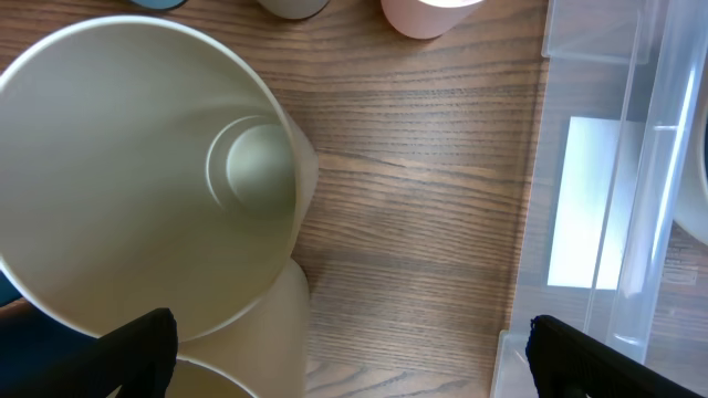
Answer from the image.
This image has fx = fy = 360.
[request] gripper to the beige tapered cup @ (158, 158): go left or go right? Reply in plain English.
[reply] Pretty sure it's left.
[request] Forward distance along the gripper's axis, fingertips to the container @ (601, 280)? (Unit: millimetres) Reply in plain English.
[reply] About 143 mm along the axis.
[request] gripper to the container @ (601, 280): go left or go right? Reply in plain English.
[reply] Right, no doubt.
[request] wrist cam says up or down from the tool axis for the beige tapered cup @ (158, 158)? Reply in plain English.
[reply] Shift up, then it points at the beige tapered cup @ (158, 158).
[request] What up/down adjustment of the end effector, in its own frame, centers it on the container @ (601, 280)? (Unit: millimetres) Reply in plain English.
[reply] The up/down move of the end effector in its own frame that lines it up with the container @ (601, 280) is 99 mm down.
